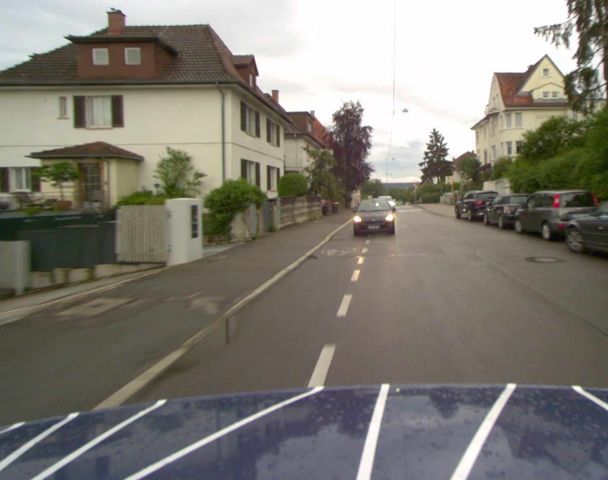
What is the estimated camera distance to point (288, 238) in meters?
14.6

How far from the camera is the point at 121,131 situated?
20507 mm

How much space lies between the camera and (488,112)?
1528 inches

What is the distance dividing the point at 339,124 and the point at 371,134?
4.25 m

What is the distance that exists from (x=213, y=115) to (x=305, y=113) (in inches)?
768

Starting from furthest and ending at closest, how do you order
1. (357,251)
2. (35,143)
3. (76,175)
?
(35,143) > (76,175) > (357,251)

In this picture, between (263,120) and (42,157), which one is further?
(263,120)

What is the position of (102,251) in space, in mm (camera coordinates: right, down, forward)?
(-4673, 205, 10495)

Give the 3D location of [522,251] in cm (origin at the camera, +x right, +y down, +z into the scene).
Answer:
(586, 36, 903)

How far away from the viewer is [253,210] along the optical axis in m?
13.8

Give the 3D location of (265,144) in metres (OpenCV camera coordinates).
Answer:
(-2.15, -6.09, 24.30)

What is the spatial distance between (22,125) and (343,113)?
3105 centimetres

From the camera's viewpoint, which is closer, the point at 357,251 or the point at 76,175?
the point at 357,251

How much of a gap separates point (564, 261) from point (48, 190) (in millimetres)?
21437

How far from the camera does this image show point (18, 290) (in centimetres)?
1123

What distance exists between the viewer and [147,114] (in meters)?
20.1

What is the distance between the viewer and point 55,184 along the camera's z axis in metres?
19.9

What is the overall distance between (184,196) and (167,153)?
3.05 m

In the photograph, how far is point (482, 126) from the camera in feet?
150

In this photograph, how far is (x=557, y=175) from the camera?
15.0 m

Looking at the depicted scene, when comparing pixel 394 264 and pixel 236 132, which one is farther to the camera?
pixel 236 132

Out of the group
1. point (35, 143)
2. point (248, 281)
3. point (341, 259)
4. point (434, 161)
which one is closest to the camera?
point (248, 281)

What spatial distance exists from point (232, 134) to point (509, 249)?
14533 mm
